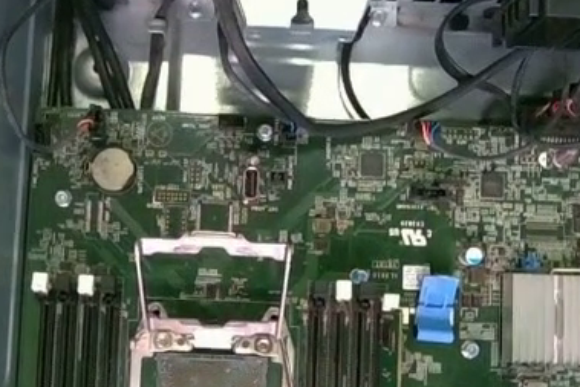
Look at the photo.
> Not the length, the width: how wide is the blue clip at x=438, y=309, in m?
The span of the blue clip at x=438, y=309 from edge to edge is 0.018 meters.
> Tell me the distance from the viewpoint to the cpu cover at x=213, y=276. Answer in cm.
From where the picture was taken, the cpu cover at x=213, y=276 is about 28.6 centimeters away.
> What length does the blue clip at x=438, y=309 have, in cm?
The span of the blue clip at x=438, y=309 along its longest direction is 3.2 centimeters.
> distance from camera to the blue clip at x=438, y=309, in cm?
The range from the camera to the blue clip at x=438, y=309 is 28.1 centimeters.
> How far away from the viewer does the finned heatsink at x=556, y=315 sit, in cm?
The distance from the camera to the finned heatsink at x=556, y=315 is 27.3 centimeters.
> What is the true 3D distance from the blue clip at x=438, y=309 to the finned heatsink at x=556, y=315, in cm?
The distance separating the blue clip at x=438, y=309 and the finned heatsink at x=556, y=315 is roughly 5.2 centimeters.
